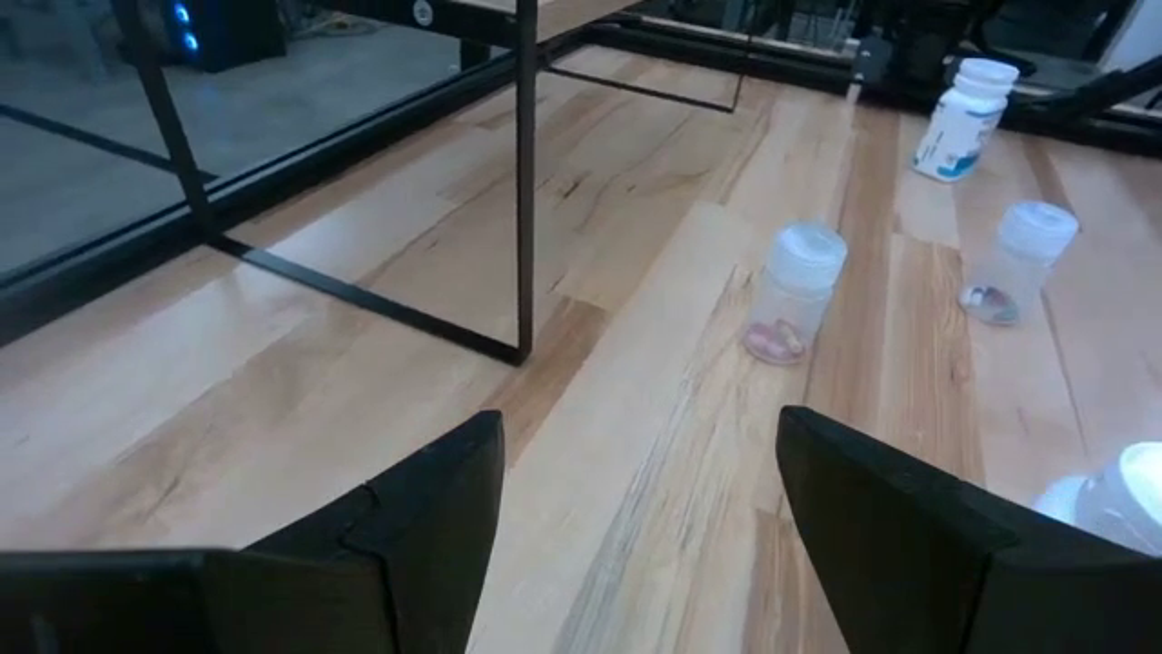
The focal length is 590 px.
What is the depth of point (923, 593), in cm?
6.7
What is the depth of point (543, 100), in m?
0.547
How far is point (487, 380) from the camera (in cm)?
26.4
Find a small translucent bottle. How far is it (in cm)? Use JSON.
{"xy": [808, 251], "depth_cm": 25.8}
